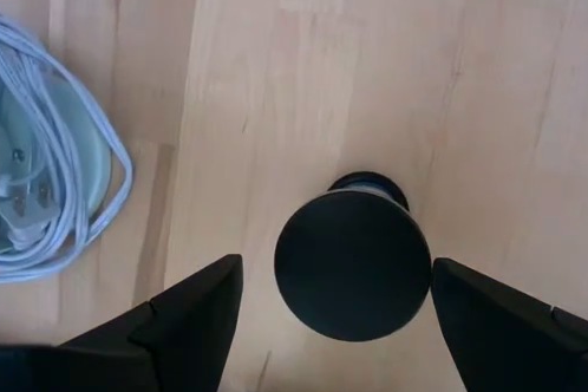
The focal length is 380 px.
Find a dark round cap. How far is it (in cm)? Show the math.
Pixel: (352, 254)
Edges: (353, 190), (353, 340)
Span in pixels = 340 − 190 = 150 px
Actual span ≈ 4.3 cm
Distance = focal length × actual span ÷ span in pixels = 380 × 4.3 ÷ 150 = 10.9 cm
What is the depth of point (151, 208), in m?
0.23
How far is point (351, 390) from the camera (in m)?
0.22
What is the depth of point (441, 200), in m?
0.20
